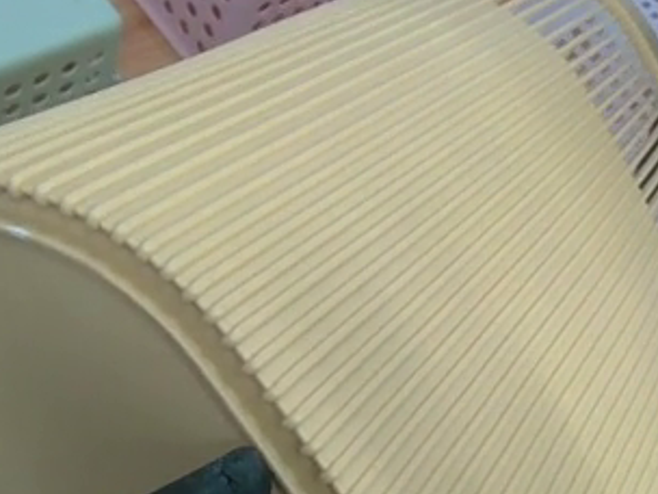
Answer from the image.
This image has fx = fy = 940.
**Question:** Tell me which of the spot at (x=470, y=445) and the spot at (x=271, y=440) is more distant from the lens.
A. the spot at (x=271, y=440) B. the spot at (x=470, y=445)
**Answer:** B.

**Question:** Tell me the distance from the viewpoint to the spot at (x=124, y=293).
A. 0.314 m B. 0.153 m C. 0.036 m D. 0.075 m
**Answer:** B.

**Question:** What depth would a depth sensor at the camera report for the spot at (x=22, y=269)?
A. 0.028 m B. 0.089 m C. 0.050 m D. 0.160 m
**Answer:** D.

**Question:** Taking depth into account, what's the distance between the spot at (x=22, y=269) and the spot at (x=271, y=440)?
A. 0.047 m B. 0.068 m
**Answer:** A.

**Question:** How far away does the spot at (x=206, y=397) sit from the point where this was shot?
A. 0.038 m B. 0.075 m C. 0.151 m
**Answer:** C.

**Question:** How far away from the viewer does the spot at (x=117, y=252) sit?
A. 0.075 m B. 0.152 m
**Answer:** B.

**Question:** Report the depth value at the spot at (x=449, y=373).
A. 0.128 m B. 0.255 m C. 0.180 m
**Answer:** C.

